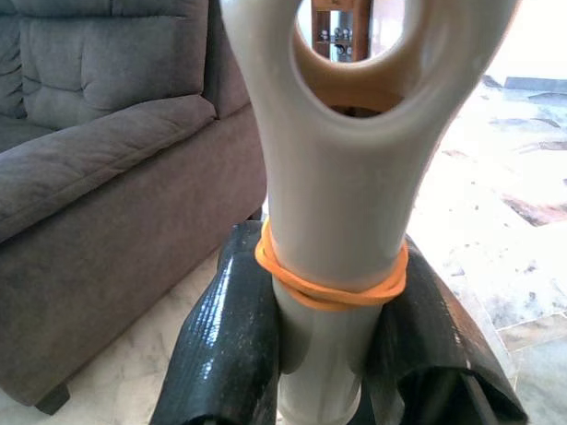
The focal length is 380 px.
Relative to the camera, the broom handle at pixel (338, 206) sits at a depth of 62 mm.
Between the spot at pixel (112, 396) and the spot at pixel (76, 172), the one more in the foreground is the spot at pixel (76, 172).
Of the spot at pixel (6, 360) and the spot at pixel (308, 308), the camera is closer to the spot at pixel (308, 308).
